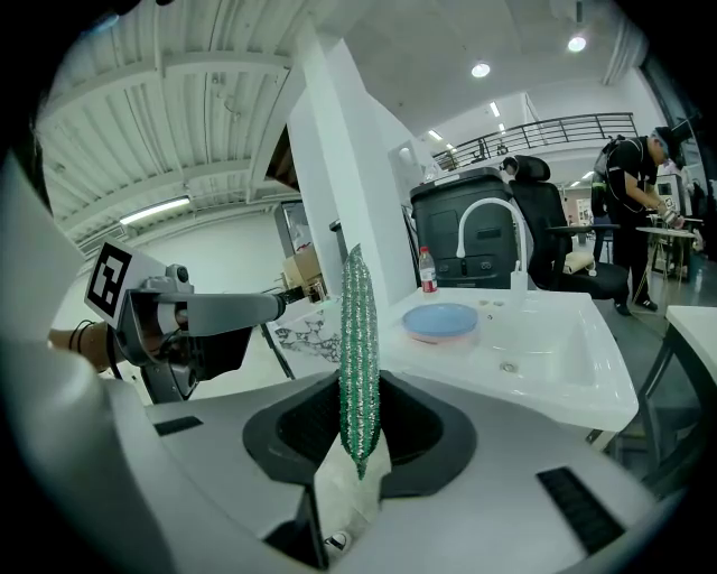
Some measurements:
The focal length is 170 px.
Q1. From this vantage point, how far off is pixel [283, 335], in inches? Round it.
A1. The camera is 29 inches from pixel [283, 335].

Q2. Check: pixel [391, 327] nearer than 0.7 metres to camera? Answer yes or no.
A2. yes

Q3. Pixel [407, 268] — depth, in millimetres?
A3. Pixel [407, 268] sits about 828 millimetres away.

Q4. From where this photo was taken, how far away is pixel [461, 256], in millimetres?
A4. Looks like 527 millimetres.

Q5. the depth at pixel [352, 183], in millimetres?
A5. It's roughly 669 millimetres from the lens.

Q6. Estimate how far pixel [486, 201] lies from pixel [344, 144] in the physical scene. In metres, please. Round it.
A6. Straight line: 0.62 metres.

